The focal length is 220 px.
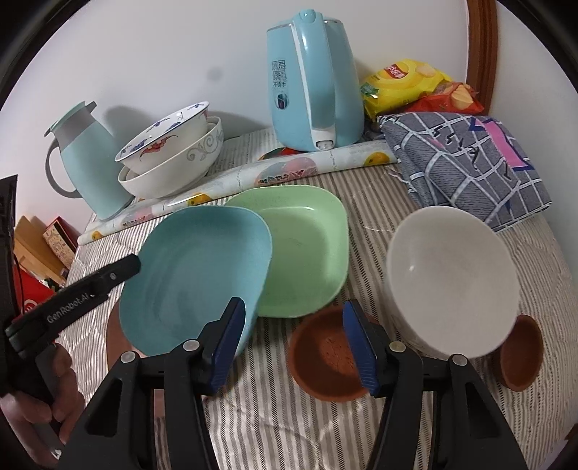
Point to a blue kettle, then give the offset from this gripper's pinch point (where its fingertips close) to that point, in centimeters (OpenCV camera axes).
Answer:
(314,83), offset (2.0, -19.8, 4.8)

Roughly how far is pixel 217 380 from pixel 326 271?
0.15m

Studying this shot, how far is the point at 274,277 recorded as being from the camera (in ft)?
0.70

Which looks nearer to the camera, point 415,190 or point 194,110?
point 415,190

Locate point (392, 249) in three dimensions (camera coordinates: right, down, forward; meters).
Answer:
(0.067, 0.002, 0.141)

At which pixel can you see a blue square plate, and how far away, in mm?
(195,278), 185 mm

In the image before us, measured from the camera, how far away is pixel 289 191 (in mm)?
238

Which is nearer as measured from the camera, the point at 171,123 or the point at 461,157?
the point at 461,157

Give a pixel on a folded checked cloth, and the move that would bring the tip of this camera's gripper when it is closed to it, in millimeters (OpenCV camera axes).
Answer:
(466, 163), offset (217, -142, 74)

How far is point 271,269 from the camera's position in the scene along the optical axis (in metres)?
0.22

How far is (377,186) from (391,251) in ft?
0.48

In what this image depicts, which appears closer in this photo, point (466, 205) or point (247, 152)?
point (466, 205)

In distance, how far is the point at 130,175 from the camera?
0.905ft

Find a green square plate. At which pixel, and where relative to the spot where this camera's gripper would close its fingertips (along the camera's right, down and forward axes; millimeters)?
[307,250], offset (13, -33, 94)

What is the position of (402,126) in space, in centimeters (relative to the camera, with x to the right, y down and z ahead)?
(12.9, -14.3, 21.4)

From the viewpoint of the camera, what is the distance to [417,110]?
0.915ft

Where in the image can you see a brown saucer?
(325,358)

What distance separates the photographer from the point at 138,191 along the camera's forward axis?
259mm

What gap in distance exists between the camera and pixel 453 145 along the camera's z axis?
0.21 metres

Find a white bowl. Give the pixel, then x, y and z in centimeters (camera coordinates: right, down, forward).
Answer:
[452,282], at (14.0, 3.2, 15.9)

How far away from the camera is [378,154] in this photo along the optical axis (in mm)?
258

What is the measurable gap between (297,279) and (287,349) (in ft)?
0.22

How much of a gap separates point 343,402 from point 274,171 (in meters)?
0.26
